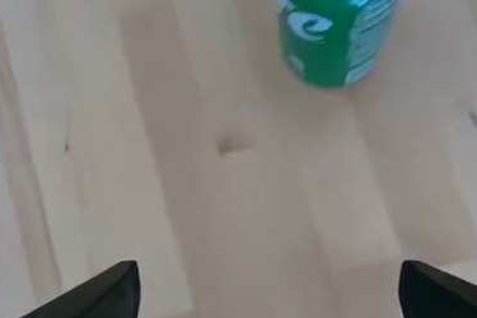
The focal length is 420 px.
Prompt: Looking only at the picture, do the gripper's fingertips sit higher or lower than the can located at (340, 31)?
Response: Lower.

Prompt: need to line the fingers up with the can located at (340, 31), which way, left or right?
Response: Right.

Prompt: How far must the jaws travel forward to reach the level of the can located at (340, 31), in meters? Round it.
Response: 0.12 meters.

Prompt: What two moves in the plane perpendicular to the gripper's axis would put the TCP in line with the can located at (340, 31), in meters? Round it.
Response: Right by 0.04 meters / up by 0.07 meters.

